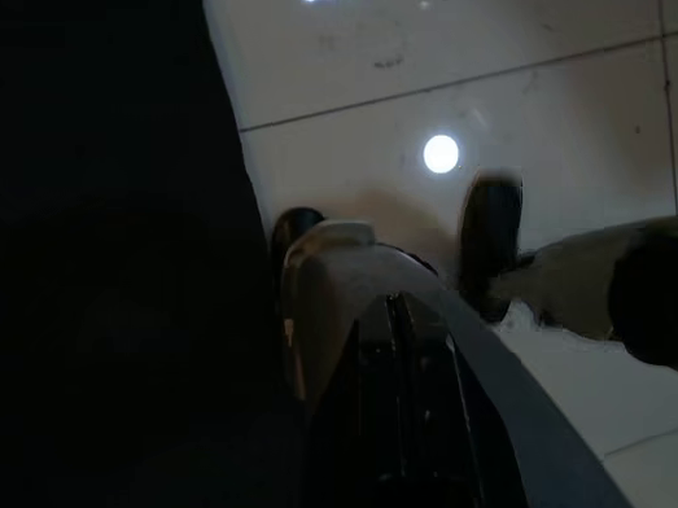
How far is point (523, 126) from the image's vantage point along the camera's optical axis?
63.9 centimetres

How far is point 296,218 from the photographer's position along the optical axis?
0.593m

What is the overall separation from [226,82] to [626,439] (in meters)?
0.732

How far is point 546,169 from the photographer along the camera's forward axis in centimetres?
65.6

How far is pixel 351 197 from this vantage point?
2.032 feet

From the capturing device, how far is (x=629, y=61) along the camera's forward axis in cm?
65.4

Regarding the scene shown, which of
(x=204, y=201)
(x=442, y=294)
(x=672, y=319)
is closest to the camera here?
(x=442, y=294)

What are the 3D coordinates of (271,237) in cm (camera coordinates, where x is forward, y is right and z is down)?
(60.7, -7.7, -1.9)

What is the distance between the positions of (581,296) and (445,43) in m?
0.360

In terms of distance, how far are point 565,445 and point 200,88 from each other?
538mm

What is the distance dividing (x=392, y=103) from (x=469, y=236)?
0.610 ft

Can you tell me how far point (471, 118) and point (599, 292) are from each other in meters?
0.318

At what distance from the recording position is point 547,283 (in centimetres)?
46.1

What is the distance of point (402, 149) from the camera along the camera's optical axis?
2.037 ft

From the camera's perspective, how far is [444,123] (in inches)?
24.62

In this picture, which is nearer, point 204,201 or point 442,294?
point 442,294

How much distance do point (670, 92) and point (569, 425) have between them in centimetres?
71.9

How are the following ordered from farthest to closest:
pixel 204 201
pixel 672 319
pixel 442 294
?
pixel 204 201 > pixel 672 319 > pixel 442 294

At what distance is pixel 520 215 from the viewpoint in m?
0.639

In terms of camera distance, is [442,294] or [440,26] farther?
[440,26]

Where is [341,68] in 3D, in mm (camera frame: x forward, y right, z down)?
(597, 4, -215)

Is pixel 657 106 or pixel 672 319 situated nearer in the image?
pixel 672 319

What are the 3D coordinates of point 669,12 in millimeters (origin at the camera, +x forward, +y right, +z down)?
(660, 435, -318)
